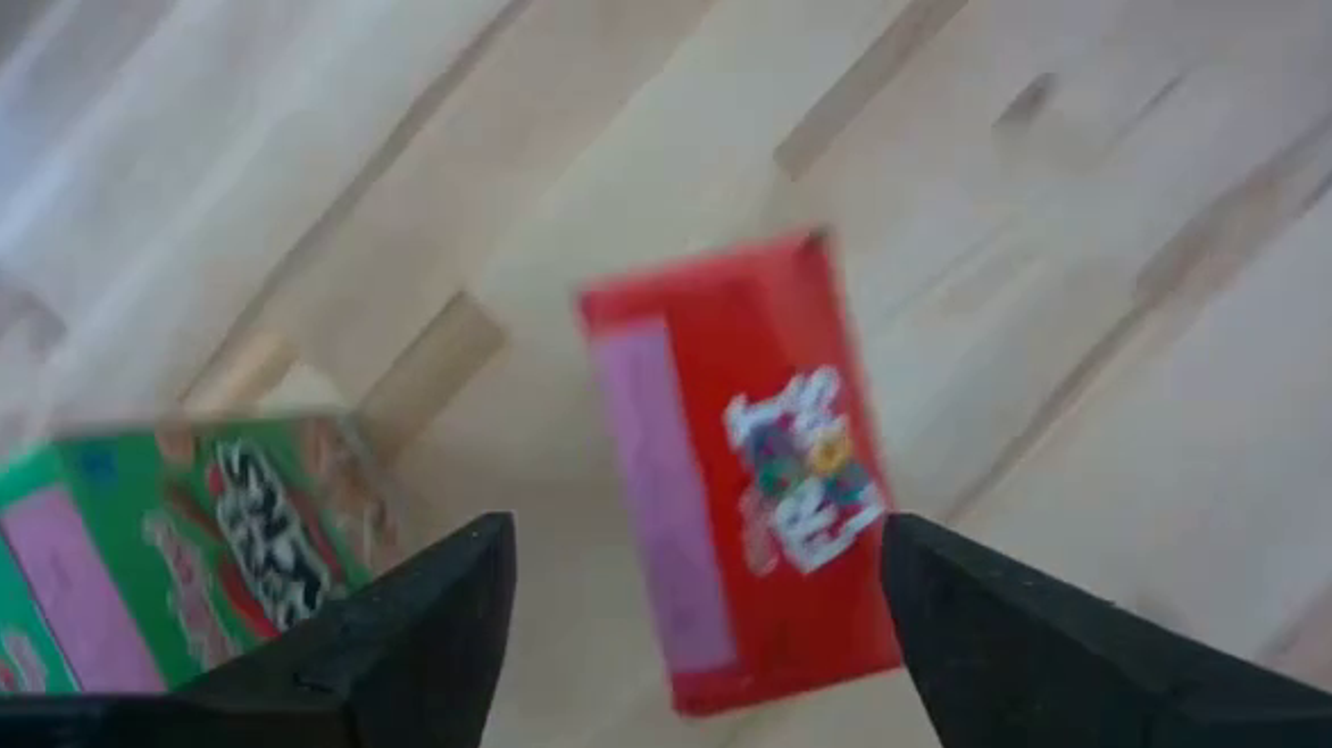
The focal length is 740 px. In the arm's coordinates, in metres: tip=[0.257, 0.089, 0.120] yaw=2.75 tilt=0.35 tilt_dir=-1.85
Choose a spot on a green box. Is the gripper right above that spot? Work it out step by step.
Green box: at (151, 558)
Where the gripper would land: (699, 534)
Gap right in the picture ≈ -0.101 m
Gap up in the picture ≈ -0.007 m
Picture right, in the arm's axes = (cos(yaw), sin(yaw)) = (cos(2.75), sin(2.75)) = (-0.924, 0.382)
Picture up, in the arm's axes = (-sin(yaw), cos(yaw)) = (-0.382, -0.924)
Move = gap right × picture right + gap up × picture up = -0.101 × (-0.924, 0.382) + (-0.007) × (-0.382, -0.924) = (0.096, -0.032) m
Target = tip + move = (0.257, 0.089) + (0.096, -0.032) = (0.353, 0.057) m
Length of the move = √(0.096² + (-0.032)²) = 0.101 m
Lined up (within 0.02 m)? 0.101 ≥ 0.02, so no
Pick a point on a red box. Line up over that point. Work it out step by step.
Red box: at (753, 464)
Where the gripper would land: (699, 534)
Gap right in the picture ≈ 0.008 m
Gap up in the picture ≈ 0.011 m
Picture right, in the arm's axes = (cos(yaw), sin(yaw)) = (cos(2.75), sin(2.75)) = (-0.924, 0.382)
Picture up, in the arm's axes = (-sin(yaw), cos(yaw)) = (-0.382, -0.924)
Move = gap right × picture right + gap up × picture up = 0.008 × (-0.924, 0.382) + 0.011 × (-0.382, -0.924) = (-0.012, -0.007) m
Target = tip + move = (0.257, 0.089) + (-0.012, -0.007) = (0.245, 0.082) m
Length of the move = √((-0.012)² + (-0.007)²) = 0.014 m
Lined up before moving (within 0.02 m)? 0.014 < 0.02, so yes
